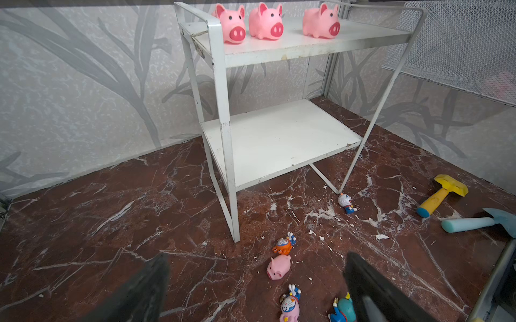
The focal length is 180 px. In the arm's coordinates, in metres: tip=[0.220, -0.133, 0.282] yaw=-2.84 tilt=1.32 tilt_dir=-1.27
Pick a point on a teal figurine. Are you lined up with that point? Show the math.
Teal figurine: at (346, 310)
Going straight down, the gripper lands: below the image
Error right in the image ≈ 0.146 m
Error up in the image ≈ 0.031 m
Image right, in the arm's axes = (cos(yaw), sin(yaw)) = (cos(-2.84), sin(-2.84)) = (-0.955, -0.297)
Image up, in the arm's axes = (-sin(yaw), cos(yaw)) = (0.297, -0.955)
Move = error right × image right + error up × image up = 0.146 × (-0.955, -0.297) + 0.031 × (0.297, -0.955) = (-0.130, -0.073) m
New position = tip + move = (0.220, -0.133) + (-0.130, -0.073) = (0.090, -0.206) m
Distance to move = √((-0.130)² + (-0.073)²) = 0.149 m
Lined up (within 0.02 m)? 0.149 ≥ 0.02, so no
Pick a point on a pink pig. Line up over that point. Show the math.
Pink pig: at (278, 267)
Going straight down, the gripper lands: below the image
Error right in the image ≈ 0.043 m
Error up in the image ≈ 0.090 m
Image right, in the arm's axes = (cos(yaw), sin(yaw)) = (cos(-2.84), sin(-2.84)) = (-0.955, -0.297)
Image up, in the arm's axes = (-sin(yaw), cos(yaw)) = (0.297, -0.955)
Move = error right × image right + error up × image up = 0.043 × (-0.955, -0.297) + 0.090 × (0.297, -0.955) = (-0.014, -0.099) m
New position = tip + move = (0.220, -0.133) + (-0.014, -0.099) = (0.206, -0.232) m
Distance to move = √((-0.014)² + (-0.099)²) = 0.100 m
Lined up before moving (within 0.02 m)? 0.100 ≥ 0.02, so no
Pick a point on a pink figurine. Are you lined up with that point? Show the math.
Pink figurine: at (266, 25)
Going straight down, the gripper lands: below the image
Error right in the image ≈ 0.012 m
Error up in the image ≈ 0.200 m
Image right, in the arm's axes = (cos(yaw), sin(yaw)) = (cos(-2.84), sin(-2.84)) = (-0.955, -0.297)
Image up, in the arm's axes = (-sin(yaw), cos(yaw)) = (0.297, -0.955)
Move = error right × image right + error up × image up = 0.012 × (-0.955, -0.297) + 0.200 × (0.297, -0.955) = (0.048, -0.195) m
New position = tip + move = (0.220, -0.133) + (0.048, -0.195) = (0.268, -0.328) m
Distance to move = √(0.048² + (-0.195)²) = 0.201 m
Lined up (within 0.02 m)? 0.201 ≥ 0.02, so no
